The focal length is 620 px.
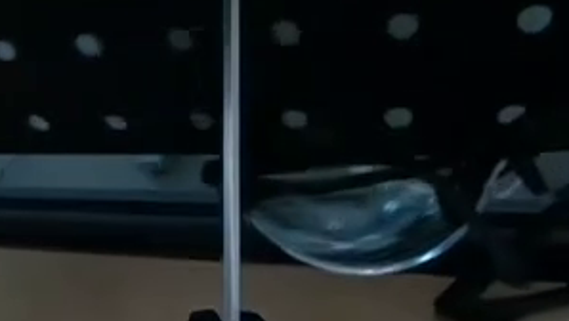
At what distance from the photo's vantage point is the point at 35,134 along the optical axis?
0.766 feet

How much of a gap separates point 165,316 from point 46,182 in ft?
0.269

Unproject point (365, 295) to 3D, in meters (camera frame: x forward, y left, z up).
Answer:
(0.229, -0.028, -0.049)

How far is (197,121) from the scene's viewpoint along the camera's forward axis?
0.717 ft

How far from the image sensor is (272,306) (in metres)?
0.229

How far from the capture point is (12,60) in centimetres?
20.8

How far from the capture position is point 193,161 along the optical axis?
0.238 m

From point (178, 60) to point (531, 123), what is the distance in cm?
10.8

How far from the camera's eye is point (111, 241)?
0.252 metres

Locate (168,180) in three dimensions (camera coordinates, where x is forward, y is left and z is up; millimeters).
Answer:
(246, 47, -8)

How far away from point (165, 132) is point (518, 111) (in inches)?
4.46

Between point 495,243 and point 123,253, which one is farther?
point 123,253

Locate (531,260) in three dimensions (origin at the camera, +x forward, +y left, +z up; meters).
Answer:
(0.216, -0.078, -0.033)

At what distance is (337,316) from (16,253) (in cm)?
14.3

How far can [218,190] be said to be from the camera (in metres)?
0.244

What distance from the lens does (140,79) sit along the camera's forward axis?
0.680 ft

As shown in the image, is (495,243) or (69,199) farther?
(69,199)

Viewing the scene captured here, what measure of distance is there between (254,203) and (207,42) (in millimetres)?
63

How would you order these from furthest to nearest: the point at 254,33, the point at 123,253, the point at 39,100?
the point at 123,253 > the point at 39,100 > the point at 254,33

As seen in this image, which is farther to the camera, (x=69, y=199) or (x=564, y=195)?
(x=69, y=199)

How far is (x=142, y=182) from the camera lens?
9.82 inches

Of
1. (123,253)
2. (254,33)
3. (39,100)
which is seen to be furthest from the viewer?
(123,253)

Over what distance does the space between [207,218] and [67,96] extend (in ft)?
0.231
